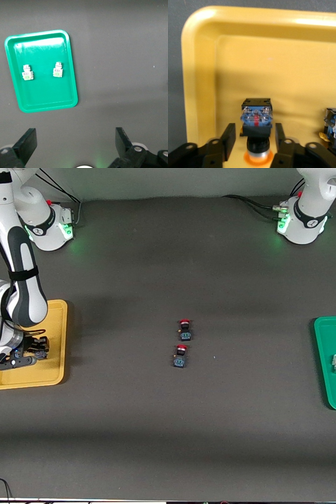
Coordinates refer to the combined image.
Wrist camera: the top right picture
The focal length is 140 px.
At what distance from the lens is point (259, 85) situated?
17.3 cm

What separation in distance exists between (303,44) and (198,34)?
0.379 ft

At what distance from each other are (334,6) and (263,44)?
0.089m

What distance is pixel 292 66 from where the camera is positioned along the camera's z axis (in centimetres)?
16.2

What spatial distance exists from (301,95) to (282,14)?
0.097 meters

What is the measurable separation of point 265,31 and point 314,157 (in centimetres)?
12.4

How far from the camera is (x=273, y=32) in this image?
0.144 m

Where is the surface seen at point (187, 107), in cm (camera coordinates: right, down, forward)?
(-7.5, 2.7, 16.2)

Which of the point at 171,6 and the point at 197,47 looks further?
the point at 171,6

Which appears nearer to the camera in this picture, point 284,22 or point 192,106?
point 284,22

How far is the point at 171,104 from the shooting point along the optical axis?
8.00 inches

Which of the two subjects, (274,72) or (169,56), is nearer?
(274,72)

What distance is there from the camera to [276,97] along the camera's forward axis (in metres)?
0.174

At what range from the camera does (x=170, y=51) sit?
0.185m

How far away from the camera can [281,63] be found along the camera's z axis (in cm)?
16.3

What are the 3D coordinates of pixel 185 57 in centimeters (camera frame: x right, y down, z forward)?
(-7.1, -2.9, 14.8)

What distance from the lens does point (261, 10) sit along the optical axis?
126 mm
